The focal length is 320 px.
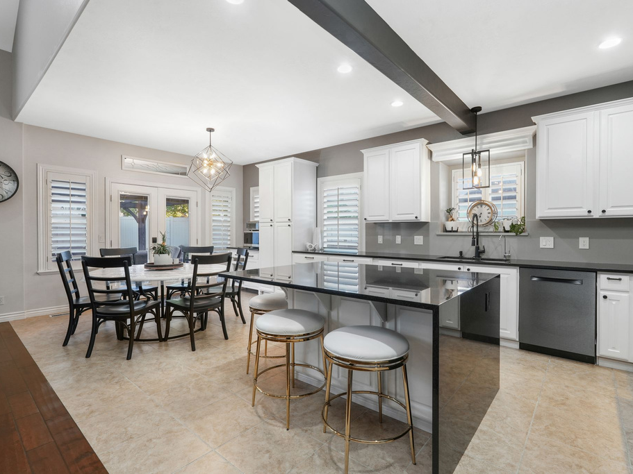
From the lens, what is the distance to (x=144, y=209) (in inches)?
223

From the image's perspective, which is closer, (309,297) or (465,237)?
(309,297)

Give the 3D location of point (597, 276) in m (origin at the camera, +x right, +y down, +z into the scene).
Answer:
(2.55, 0.36, 2.86)

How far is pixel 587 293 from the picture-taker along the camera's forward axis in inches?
114

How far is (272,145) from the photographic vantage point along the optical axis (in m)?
5.51

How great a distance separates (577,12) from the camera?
217 cm

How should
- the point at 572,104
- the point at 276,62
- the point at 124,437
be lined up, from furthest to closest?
1. the point at 572,104
2. the point at 276,62
3. the point at 124,437

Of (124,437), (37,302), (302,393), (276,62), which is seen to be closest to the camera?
(124,437)

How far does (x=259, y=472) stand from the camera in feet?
5.32

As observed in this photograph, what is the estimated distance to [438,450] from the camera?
4.64ft

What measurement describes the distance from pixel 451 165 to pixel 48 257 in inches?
232

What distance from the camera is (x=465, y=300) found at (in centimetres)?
163

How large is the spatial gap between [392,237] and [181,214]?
3.99m

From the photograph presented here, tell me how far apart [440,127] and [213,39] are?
3.07 meters

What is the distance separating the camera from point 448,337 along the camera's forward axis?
1.46 metres

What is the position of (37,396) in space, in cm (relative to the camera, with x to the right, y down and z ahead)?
(-205, 117, 236)

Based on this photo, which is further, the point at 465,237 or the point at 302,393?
the point at 465,237

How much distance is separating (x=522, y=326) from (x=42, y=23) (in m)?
5.61

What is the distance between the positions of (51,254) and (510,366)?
5.95m

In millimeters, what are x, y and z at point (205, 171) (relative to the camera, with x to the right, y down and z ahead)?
(-1493, -880, 4301)

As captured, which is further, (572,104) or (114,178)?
(114,178)

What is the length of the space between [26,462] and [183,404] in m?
0.83

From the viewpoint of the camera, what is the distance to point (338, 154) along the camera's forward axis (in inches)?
216
